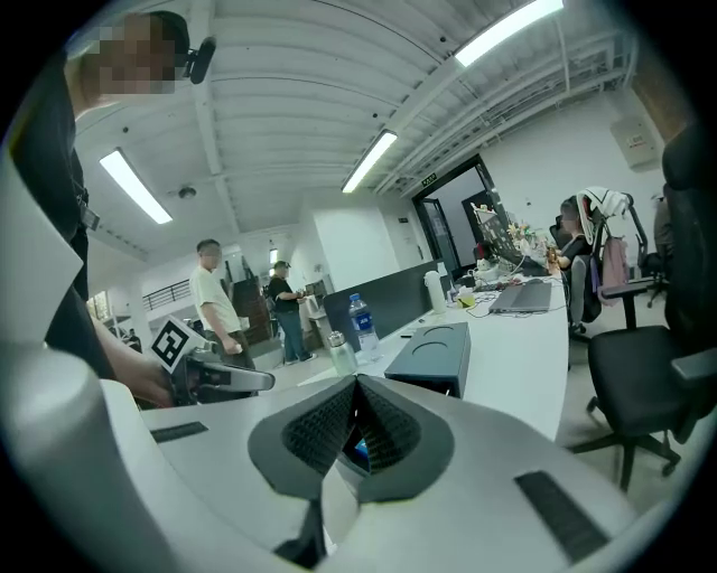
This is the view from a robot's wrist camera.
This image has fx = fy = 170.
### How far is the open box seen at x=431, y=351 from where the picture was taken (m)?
about 0.344 m

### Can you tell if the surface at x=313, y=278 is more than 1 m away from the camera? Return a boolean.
true

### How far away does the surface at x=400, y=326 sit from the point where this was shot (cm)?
about 71.9 cm

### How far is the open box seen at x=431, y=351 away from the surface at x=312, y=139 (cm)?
about 251.2 cm

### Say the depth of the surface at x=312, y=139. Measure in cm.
about 166.0 cm

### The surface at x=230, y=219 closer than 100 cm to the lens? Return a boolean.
false

